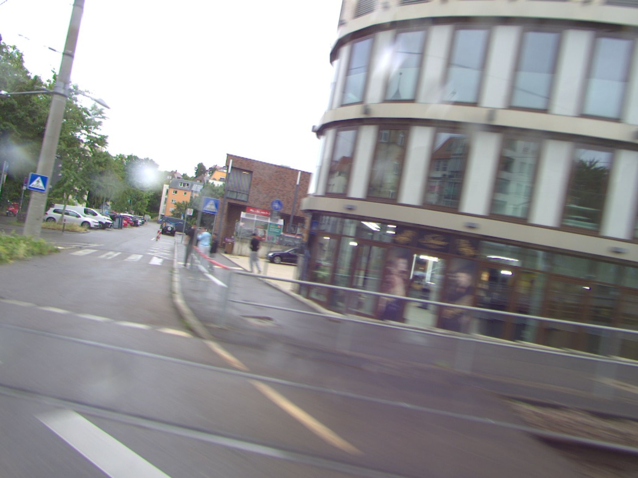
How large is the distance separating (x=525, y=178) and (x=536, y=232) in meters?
1.69

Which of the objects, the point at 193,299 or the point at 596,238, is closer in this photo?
the point at 193,299

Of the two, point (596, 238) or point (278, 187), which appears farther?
point (278, 187)

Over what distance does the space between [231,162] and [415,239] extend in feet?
97.9

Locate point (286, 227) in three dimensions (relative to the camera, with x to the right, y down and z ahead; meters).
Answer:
(-3.46, -1.16, 42.86)

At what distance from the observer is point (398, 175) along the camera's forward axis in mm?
12351

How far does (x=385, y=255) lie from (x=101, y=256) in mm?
12546

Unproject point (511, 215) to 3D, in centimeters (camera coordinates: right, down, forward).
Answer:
(518, -61, 1035)

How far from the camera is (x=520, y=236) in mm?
10091

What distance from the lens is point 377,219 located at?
11.7 meters

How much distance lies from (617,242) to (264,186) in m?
34.0

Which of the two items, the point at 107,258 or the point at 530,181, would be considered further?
the point at 107,258

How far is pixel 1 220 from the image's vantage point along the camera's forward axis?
28.7m

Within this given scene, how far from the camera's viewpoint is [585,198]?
1278 centimetres

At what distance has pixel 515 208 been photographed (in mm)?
10444

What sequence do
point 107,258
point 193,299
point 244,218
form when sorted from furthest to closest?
point 244,218
point 107,258
point 193,299

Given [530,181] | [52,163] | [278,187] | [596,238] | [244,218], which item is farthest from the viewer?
[278,187]

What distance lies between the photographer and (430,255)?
35.8ft

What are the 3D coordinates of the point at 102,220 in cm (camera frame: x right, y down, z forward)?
(-2065, -165, 3879)

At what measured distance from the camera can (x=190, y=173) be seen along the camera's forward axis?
52.4ft

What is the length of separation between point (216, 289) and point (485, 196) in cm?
777

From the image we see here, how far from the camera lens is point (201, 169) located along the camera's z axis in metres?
16.1

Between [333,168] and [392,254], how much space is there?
3.62 m
